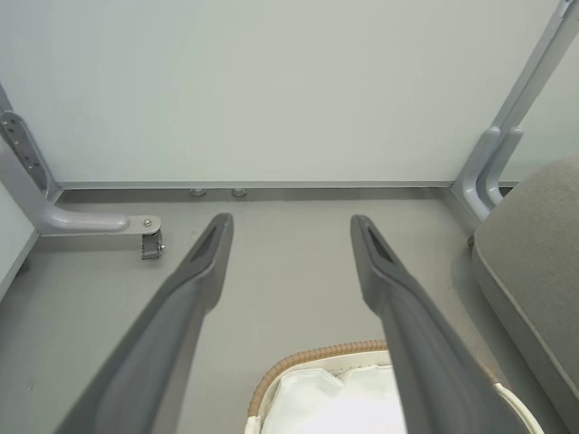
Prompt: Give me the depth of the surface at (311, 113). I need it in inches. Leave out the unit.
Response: 22.2

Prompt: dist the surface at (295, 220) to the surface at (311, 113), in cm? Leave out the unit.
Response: 25.3

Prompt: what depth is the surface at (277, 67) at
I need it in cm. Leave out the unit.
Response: 49.3

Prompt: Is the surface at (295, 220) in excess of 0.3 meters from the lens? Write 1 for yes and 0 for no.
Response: 1

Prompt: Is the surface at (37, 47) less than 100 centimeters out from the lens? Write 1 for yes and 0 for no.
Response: 1

